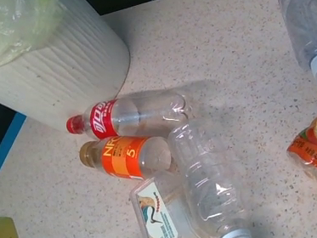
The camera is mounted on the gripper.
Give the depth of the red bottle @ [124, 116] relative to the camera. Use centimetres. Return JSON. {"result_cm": 47.1}
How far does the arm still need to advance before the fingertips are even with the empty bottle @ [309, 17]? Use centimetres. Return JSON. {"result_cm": 32.2}
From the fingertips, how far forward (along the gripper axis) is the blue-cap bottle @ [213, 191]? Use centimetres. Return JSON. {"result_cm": 19.6}
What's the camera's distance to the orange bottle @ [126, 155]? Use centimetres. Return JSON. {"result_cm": 41.8}
